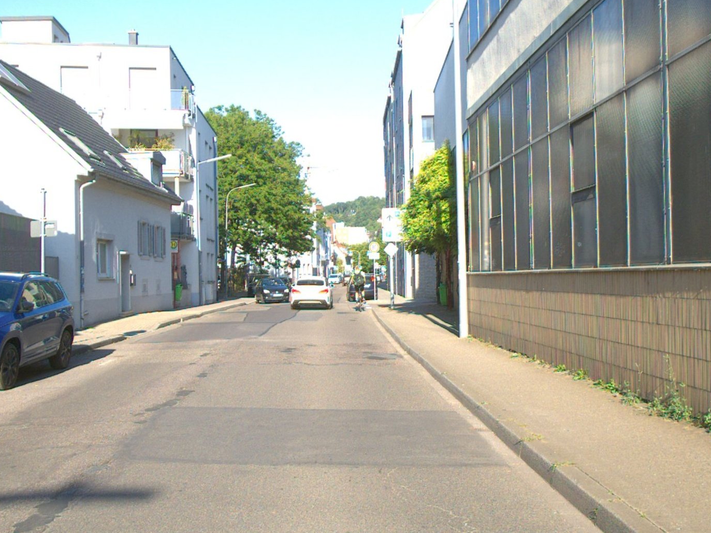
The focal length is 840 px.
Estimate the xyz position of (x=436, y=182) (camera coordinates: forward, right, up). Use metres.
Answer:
(30.20, 2.90, 2.86)

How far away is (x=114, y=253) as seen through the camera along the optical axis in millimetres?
29071

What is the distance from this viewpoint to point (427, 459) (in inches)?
287

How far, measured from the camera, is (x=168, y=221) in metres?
37.1

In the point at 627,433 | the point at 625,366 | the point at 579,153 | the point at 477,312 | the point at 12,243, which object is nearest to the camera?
the point at 627,433

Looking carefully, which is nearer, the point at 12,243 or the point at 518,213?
the point at 518,213

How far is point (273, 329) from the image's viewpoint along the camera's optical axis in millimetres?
24014

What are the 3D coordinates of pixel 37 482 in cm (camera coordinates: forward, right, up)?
(659, -254, -164)

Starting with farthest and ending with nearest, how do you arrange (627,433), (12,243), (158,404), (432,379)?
(12,243) → (432,379) → (158,404) → (627,433)

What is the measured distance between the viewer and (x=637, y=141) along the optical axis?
9487 millimetres

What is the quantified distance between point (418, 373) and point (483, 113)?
19.8ft

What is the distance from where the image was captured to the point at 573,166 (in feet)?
37.3

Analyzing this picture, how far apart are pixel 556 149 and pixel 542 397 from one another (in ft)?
13.1

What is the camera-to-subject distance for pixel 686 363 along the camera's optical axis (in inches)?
315

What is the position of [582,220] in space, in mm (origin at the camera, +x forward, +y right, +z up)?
(11330, 3048, 584)

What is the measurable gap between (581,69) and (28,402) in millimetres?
8479

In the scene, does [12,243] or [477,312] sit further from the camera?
[12,243]

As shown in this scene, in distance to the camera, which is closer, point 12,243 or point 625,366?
point 625,366

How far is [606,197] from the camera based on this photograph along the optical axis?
10265 millimetres

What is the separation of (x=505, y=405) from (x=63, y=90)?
38.2m

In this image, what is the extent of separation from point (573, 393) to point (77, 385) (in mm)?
7607

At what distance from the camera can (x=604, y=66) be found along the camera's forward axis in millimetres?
10409

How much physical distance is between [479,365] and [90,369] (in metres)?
7.12
